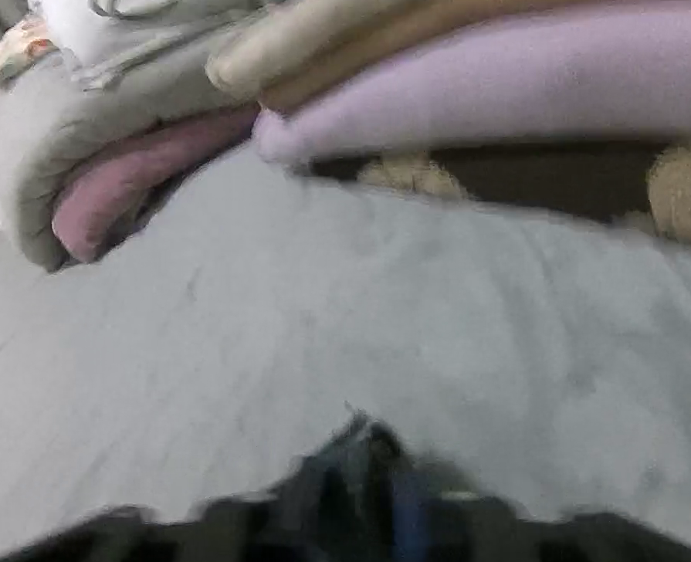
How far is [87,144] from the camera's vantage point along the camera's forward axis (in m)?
0.54

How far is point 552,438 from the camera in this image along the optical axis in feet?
0.53

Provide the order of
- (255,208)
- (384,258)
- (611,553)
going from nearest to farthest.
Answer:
1. (611,553)
2. (384,258)
3. (255,208)

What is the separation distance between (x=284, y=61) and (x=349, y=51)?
0.04m

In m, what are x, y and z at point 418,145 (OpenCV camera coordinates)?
(0.037, -0.071, 0.293)

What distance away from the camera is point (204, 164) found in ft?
1.92

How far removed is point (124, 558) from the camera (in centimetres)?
7.0

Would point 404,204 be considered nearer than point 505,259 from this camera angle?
No

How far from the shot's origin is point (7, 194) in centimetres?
57.6

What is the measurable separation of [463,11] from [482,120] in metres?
0.05

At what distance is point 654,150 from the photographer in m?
0.18

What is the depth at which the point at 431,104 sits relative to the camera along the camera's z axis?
255mm

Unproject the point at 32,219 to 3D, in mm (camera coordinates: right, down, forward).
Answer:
(-358, -77, 588)

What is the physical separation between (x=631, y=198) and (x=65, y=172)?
1.801 feet

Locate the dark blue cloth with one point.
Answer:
[343, 462]

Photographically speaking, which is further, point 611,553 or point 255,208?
point 255,208

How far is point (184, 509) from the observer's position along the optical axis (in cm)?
22.3

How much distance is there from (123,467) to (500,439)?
19.8cm
